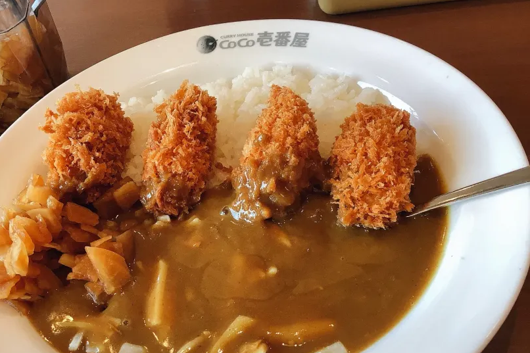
**Question:** I'm curious how wide the golden fried croquette near (277, 158) is.
a) 8 cm
b) 2 cm
c) 4 cm
d) 1 cm
**Answer:** c)

**Question:** In the real world, how long is the golden fried croquette near (277, 158)?
a) 13 cm
b) 6 cm
c) 27 cm
**Answer:** b)

**Question:** Of the golden fried croquette near (277, 158) and the white rice, which sits deeper in the scene?
a) the white rice
b) the golden fried croquette
**Answer:** a)

